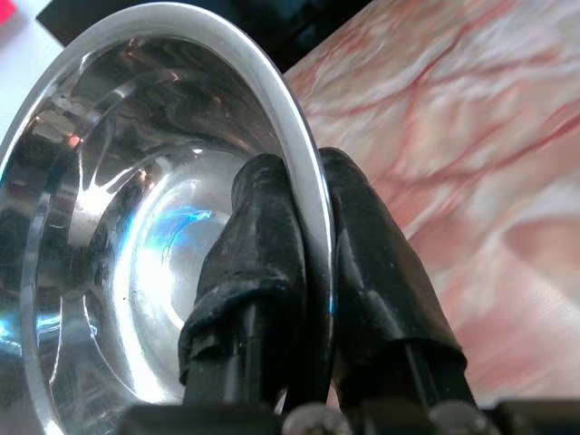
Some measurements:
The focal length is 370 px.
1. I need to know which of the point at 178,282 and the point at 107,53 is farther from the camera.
point at 178,282
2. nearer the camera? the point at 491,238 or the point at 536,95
point at 491,238
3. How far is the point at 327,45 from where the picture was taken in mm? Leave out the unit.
850
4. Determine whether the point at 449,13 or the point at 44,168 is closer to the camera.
point at 44,168
